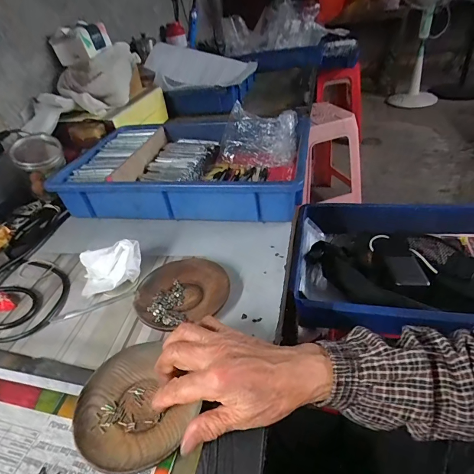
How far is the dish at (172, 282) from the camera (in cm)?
42.4
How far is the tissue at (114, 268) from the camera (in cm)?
45.5
